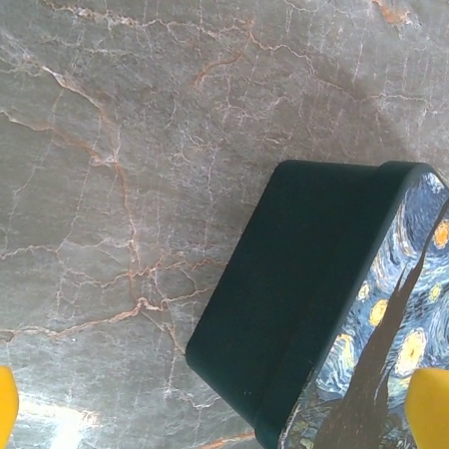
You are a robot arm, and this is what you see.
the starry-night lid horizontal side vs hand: right
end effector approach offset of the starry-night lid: 8.2 centimeters
